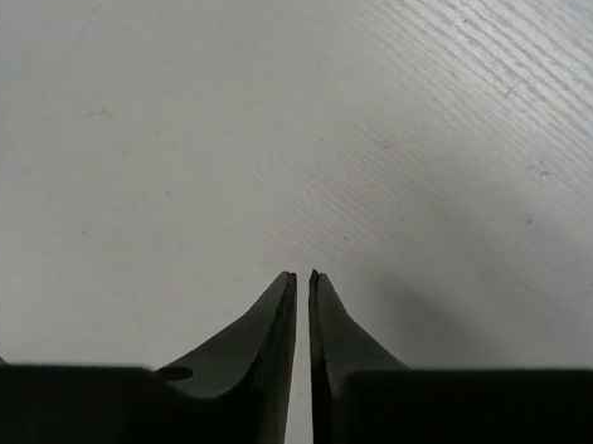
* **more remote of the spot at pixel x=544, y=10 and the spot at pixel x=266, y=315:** the spot at pixel x=544, y=10
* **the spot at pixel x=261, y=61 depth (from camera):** 263 millimetres
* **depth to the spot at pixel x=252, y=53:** 264 millimetres
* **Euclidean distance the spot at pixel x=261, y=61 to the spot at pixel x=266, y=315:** 187 millimetres
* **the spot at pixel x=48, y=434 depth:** 32 millimetres
